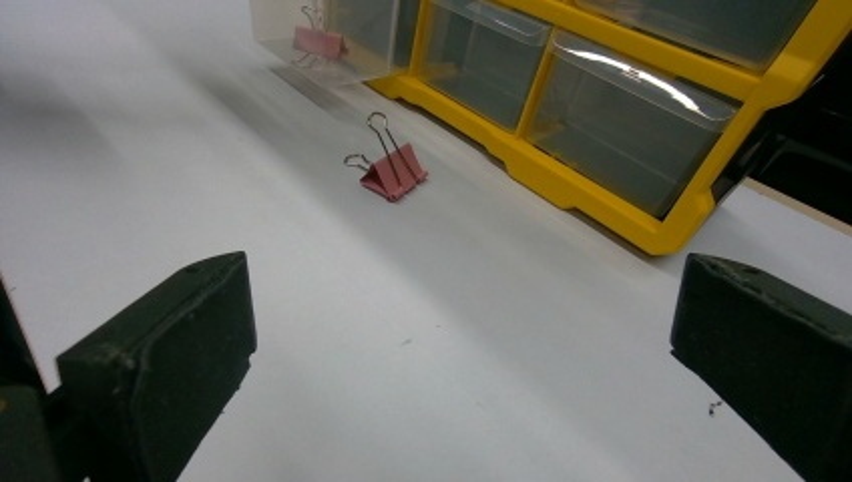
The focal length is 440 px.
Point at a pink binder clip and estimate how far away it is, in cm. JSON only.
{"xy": [394, 175], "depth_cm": 28.5}
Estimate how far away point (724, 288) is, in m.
0.08
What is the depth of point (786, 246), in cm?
33.8
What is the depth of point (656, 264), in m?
0.28
